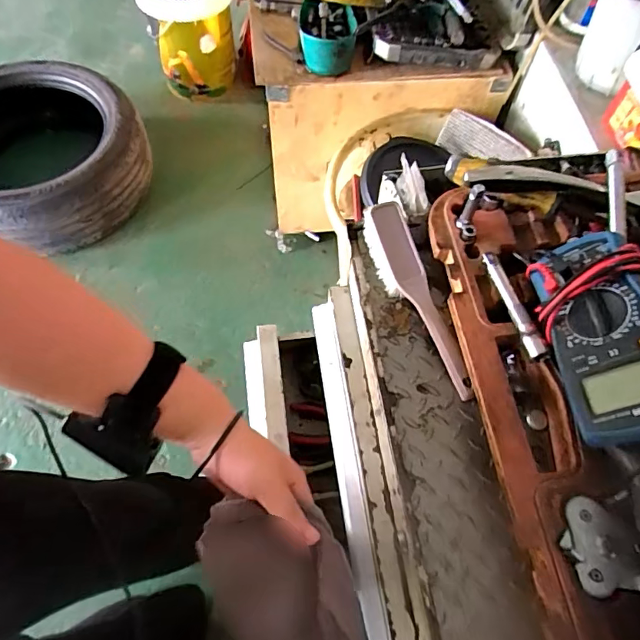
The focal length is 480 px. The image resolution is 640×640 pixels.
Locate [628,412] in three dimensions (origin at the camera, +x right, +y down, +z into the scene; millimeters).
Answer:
(237, 71, 364)

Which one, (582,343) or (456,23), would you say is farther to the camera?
(456,23)

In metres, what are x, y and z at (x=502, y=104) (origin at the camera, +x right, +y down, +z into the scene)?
(0.430, -0.506, 1.139)

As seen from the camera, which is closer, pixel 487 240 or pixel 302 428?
pixel 487 240

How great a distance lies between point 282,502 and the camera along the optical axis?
1.080 feet

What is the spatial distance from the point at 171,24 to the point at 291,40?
82.6 centimetres

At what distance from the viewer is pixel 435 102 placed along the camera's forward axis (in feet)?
3.67

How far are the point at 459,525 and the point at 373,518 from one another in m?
0.09

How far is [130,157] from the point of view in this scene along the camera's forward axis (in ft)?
5.09

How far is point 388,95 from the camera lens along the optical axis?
109.6 centimetres

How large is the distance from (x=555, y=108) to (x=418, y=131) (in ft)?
1.01

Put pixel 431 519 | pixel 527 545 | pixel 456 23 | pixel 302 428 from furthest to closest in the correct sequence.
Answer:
pixel 456 23 → pixel 302 428 → pixel 431 519 → pixel 527 545

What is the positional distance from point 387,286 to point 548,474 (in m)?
0.24

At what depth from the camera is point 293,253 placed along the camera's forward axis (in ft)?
5.24

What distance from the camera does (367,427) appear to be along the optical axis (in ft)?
1.68

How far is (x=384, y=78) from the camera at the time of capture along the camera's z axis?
107.9 cm

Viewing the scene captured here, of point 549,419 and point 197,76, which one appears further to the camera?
point 197,76

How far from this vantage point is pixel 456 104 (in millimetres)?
1144

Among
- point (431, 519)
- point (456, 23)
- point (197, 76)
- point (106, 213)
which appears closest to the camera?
point (431, 519)

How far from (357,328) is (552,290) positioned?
19.9 centimetres

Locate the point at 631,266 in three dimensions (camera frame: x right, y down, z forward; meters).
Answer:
(0.264, -0.044, 0.405)

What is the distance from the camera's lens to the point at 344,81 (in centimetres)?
106.3

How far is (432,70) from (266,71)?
366 mm
